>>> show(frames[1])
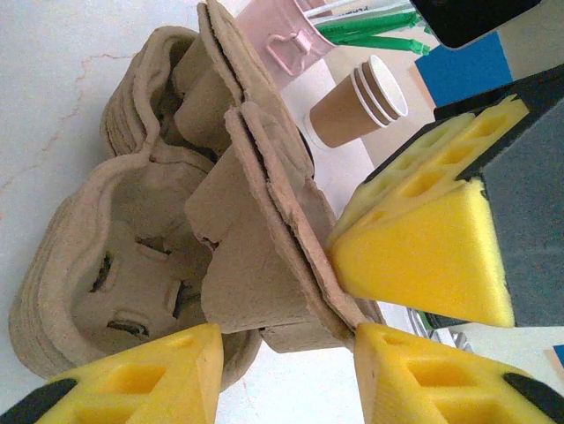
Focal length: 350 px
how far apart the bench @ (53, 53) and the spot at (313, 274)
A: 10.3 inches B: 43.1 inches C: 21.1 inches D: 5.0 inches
A
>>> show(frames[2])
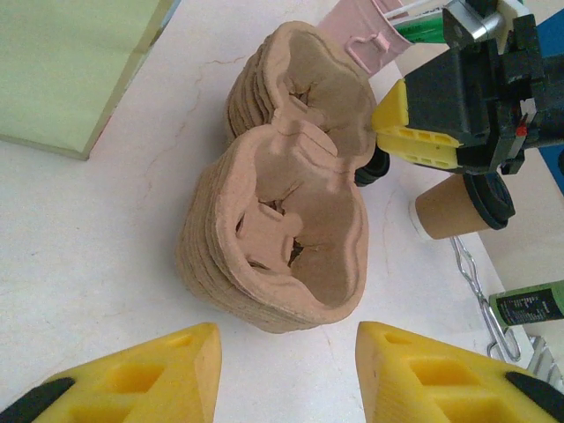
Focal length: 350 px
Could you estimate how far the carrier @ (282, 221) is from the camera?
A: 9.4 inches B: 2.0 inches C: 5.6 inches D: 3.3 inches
A
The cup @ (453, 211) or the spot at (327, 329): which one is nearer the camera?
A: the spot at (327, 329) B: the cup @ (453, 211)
A
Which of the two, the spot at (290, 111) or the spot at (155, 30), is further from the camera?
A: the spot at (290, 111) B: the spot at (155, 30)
A
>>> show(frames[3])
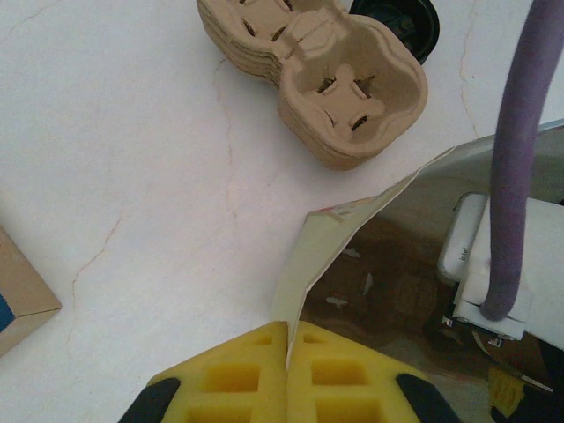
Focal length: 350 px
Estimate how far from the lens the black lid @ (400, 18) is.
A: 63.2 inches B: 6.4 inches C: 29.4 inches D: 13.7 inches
D
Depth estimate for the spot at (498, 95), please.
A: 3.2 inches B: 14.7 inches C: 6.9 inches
B
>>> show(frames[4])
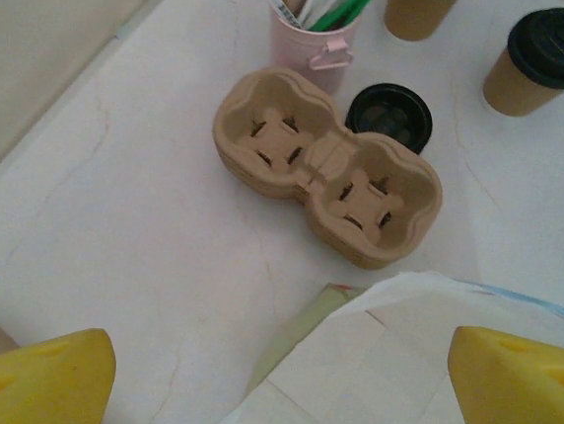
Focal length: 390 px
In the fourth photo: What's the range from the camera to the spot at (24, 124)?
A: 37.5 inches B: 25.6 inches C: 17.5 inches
C
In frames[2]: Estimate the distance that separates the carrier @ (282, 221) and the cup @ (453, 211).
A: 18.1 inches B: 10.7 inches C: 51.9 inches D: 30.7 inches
B
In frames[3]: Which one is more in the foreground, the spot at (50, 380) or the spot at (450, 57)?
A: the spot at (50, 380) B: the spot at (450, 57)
A
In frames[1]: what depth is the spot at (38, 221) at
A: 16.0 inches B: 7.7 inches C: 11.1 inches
B
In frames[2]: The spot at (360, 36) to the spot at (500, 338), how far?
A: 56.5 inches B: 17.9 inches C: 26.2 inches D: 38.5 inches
B
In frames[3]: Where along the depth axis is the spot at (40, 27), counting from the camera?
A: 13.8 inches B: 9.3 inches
A
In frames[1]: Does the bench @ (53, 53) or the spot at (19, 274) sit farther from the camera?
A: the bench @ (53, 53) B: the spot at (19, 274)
A
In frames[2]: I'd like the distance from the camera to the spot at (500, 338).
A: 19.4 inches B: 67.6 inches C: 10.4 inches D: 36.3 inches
A
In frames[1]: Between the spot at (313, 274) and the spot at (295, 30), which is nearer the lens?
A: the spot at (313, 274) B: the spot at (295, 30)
A
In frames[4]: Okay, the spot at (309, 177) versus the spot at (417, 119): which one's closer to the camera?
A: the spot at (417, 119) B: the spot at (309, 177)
B
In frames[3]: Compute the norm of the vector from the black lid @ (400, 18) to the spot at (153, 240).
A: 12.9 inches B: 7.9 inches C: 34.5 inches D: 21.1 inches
A
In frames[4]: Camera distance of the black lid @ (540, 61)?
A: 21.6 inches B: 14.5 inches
B
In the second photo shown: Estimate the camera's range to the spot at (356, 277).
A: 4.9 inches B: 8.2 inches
B
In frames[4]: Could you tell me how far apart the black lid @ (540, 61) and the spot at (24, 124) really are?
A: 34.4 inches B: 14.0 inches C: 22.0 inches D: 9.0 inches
C
